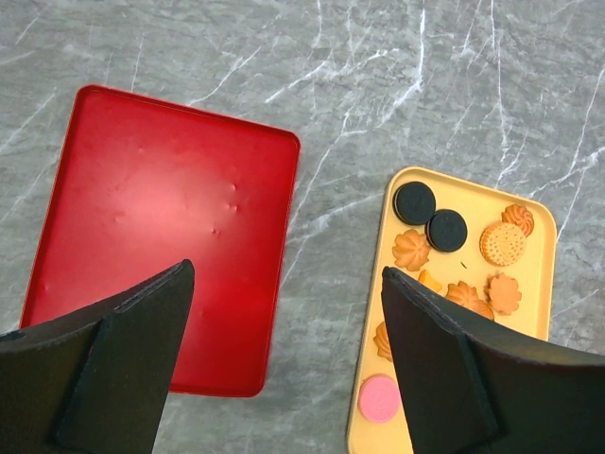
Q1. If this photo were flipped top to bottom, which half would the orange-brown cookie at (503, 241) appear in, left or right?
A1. right

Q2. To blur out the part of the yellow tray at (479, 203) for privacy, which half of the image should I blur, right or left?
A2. right

